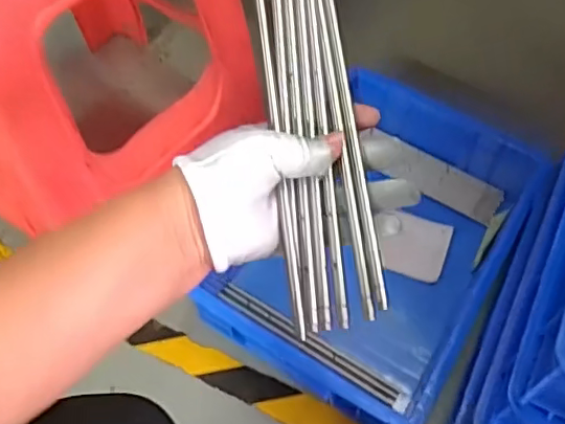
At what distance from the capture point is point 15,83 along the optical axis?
52.8 centimetres

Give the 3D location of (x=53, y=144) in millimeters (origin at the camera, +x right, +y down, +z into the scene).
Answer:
(-219, -65, 594)

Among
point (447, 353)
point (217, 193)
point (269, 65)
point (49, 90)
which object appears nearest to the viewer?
point (217, 193)

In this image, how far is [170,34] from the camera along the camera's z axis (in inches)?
40.57

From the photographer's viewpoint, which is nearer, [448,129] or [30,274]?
[30,274]

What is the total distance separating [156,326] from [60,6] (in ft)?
1.354

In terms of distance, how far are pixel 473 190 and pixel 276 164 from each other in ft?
1.854

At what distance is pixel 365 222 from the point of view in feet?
1.233

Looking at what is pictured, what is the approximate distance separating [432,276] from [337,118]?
0.459 meters

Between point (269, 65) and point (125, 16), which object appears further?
point (125, 16)

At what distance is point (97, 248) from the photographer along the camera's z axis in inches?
12.77

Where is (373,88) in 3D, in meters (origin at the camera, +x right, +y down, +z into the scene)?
(0.128, -0.174, 0.842)

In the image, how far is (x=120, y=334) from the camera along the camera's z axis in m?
0.325

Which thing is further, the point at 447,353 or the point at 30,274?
the point at 447,353

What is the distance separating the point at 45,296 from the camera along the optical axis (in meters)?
0.307

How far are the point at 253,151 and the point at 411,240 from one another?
510 mm

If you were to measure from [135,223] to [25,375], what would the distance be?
8.9cm

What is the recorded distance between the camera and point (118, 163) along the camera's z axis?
26.76 inches

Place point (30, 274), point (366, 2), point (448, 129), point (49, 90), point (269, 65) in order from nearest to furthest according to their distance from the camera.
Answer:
point (30, 274), point (269, 65), point (49, 90), point (448, 129), point (366, 2)

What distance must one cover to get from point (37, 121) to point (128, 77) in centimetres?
44.0

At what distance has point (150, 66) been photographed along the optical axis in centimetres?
99.9

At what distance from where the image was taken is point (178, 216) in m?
0.345

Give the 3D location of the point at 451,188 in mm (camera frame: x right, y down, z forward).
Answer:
(242, -33, 856)
